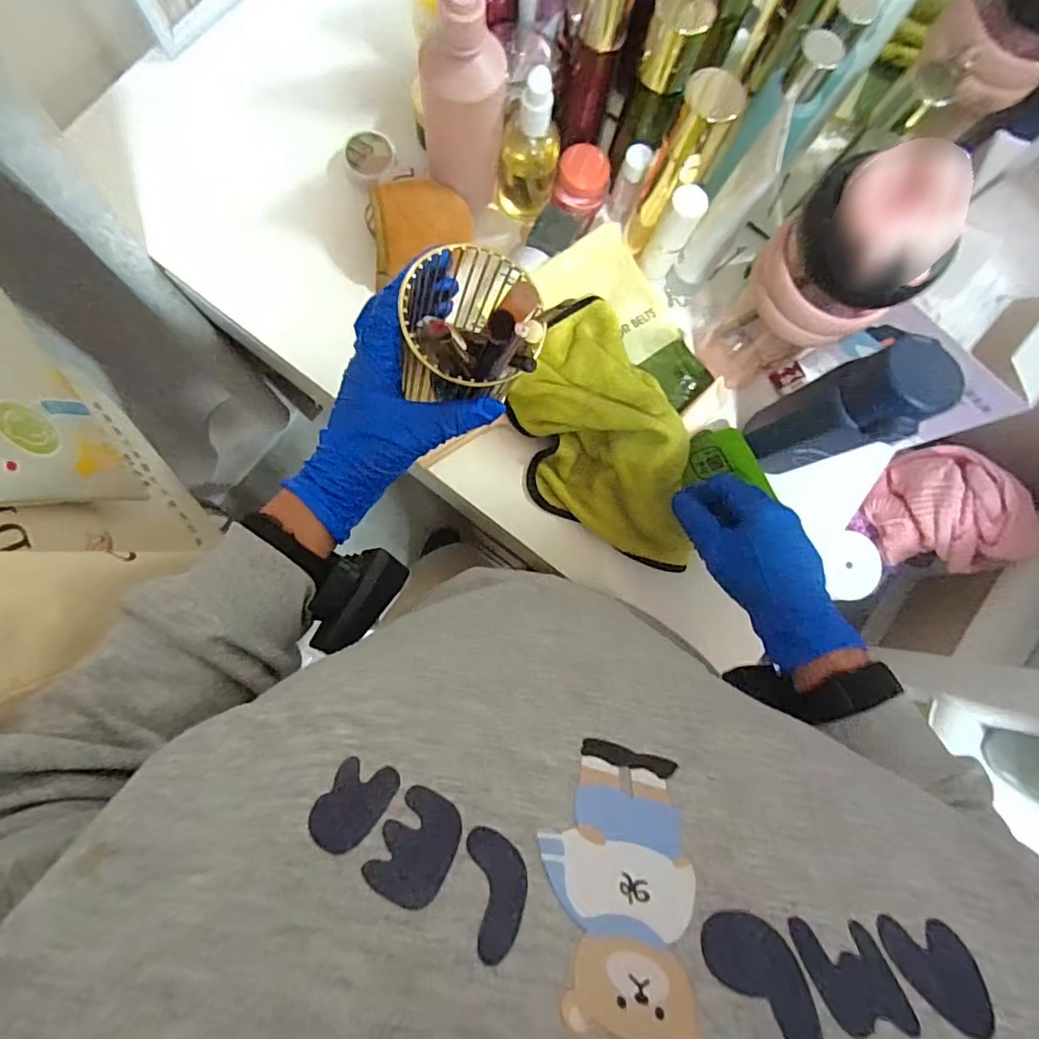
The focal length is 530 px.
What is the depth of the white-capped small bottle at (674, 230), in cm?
46.4
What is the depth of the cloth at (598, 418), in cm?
47.0
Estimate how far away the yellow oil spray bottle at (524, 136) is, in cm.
45.3
